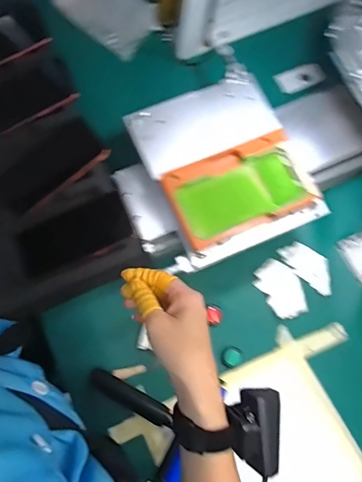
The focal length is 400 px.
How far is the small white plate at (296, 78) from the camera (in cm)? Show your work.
Edges: (278, 87), (322, 70)
Real size: about 8.6 cm
Size in pixels = sqrt((322 - 278)^2 + (87 - 70)^2) = 47 px
Distance from the camera = focal length * real size / size in pixels = 400 * 8.6 / 47 = 73.2 cm
